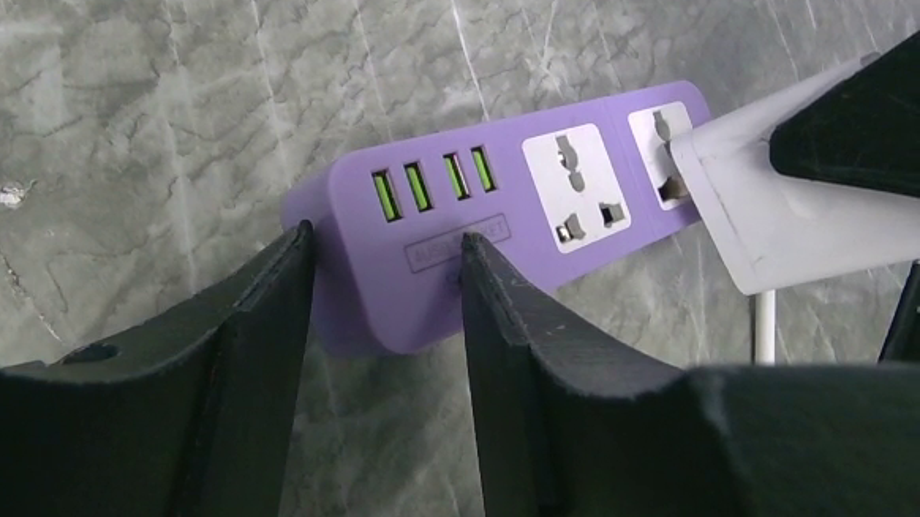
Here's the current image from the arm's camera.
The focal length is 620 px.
[request] Compute the depth of the purple power strip seen at x=388, y=293 in camera coordinates. Use centimetres. Format: JSON
[reply] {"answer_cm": 14}
